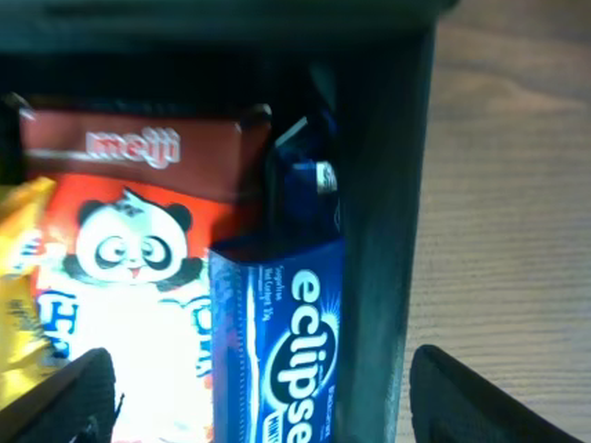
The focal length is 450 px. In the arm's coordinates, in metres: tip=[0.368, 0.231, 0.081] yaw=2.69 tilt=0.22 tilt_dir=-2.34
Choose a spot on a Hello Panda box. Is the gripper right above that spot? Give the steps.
Hello Panda box: at (156, 175)
Going straight down, the gripper lands at: (250, 322)
Offset right in the picture ≈ -0.026 m
Offset up in the picture ≈ 0.038 m
Picture right, in the arm's axes = (cos(yaw), sin(yaw)) = (cos(2.69), sin(2.69)) = (-0.900, 0.436)
Picture up, in the arm's axes = (-sin(yaw), cos(yaw)) = (-0.436, -0.900)
Move = offset right · picture right + offset up · picture up = -0.026 · (-0.900, 0.436) + 0.038 · (-0.436, -0.900) = (0.007, -0.046) m
Goal = tip + move = (0.368, 0.231) + (0.007, -0.046) = (0.375, 0.185) m
Length of the move = √(0.007² + (-0.046)²) = 0.047 m
Lined up (within 0.02 m)? 0.047 ≥ 0.02, so no
